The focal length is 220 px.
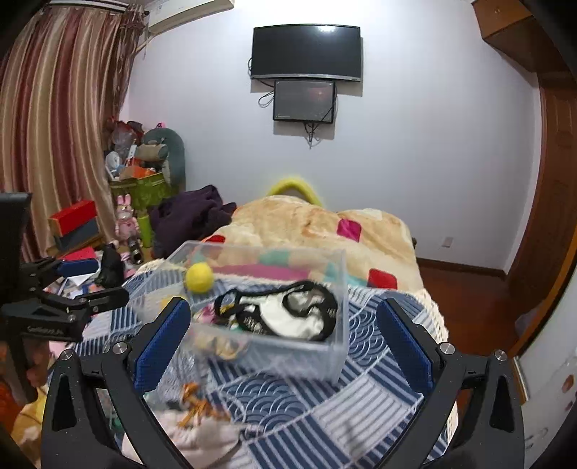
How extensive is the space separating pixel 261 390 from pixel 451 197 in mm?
1734

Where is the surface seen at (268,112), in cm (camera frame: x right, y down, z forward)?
(-9.3, -88.0, 136.1)

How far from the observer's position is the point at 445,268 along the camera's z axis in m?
1.504

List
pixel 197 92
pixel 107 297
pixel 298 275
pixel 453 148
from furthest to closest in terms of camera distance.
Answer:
pixel 197 92 → pixel 453 148 → pixel 298 275 → pixel 107 297

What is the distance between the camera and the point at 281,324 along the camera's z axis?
0.264m

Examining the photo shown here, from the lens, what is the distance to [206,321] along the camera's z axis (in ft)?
0.855

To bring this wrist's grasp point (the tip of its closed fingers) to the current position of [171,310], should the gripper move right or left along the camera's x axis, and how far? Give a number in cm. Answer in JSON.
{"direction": "left", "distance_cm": 5.2}

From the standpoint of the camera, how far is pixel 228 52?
3.896 ft

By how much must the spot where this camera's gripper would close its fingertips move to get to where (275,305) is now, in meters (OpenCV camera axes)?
(-0.010, 0.053, 0.165)

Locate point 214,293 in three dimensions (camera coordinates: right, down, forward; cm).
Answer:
(-10.9, 8.7, 33.8)

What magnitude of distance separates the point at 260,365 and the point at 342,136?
1.446 m

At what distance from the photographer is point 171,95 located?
1.414 m

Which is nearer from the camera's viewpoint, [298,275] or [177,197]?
[298,275]

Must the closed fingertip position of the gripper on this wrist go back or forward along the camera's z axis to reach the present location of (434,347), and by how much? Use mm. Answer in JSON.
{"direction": "back", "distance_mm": 65}

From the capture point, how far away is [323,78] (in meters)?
1.135

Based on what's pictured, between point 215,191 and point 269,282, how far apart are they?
2.227 ft

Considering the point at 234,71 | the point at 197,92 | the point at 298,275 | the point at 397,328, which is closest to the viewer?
the point at 397,328

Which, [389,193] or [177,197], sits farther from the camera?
[389,193]

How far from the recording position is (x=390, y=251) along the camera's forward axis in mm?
683

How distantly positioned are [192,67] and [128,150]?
2.867 ft

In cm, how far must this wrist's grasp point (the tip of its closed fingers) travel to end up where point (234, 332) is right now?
8.8

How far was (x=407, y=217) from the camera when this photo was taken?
1.448 metres

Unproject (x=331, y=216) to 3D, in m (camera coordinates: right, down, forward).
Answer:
(0.178, -0.083, 0.781)

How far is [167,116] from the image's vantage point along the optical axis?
150.6 centimetres

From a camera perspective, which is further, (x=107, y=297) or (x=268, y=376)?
(x=268, y=376)

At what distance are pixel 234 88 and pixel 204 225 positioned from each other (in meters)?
1.183

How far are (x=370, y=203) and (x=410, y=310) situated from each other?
1.342 m
